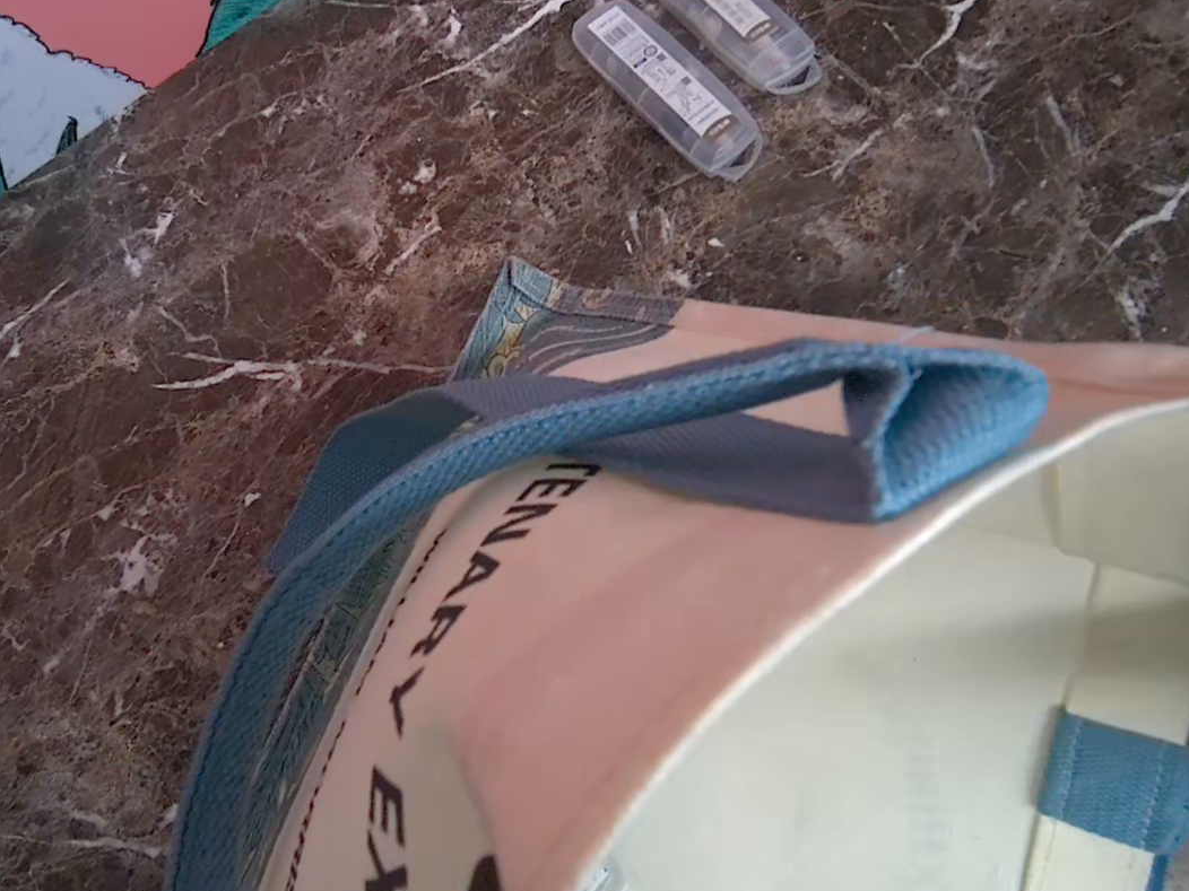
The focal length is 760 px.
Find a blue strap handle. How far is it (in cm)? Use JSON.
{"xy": [937, 410], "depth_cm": 10.2}
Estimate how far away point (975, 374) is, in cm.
10.4
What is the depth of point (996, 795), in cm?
22.6
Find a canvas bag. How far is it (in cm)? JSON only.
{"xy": [711, 532], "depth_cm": 10.6}
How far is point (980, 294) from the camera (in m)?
0.426
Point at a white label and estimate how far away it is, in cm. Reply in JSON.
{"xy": [635, 47], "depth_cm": 46.6}
